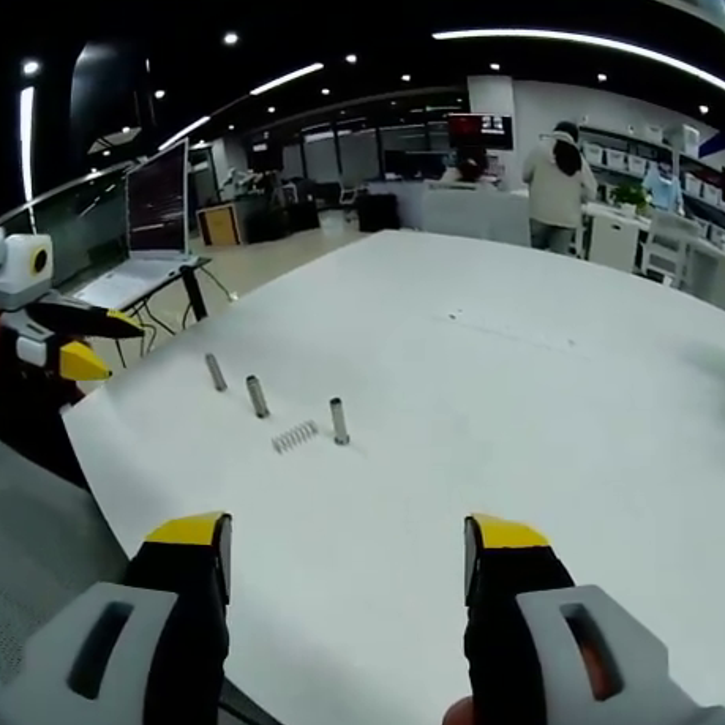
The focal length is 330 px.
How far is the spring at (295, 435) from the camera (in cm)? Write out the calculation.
Actual size ~ 5.5 cm
Edge pixels: (273, 447), (316, 426)
Size in the image = sqrt((316 - 273)**2 + (447 - 426)**2) = 48 px
Distance = focal length * actual size / size in the image = 330 * 5.5 / 48 = 37.8 cm
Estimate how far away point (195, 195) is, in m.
4.832
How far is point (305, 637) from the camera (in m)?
0.194
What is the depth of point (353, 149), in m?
4.645
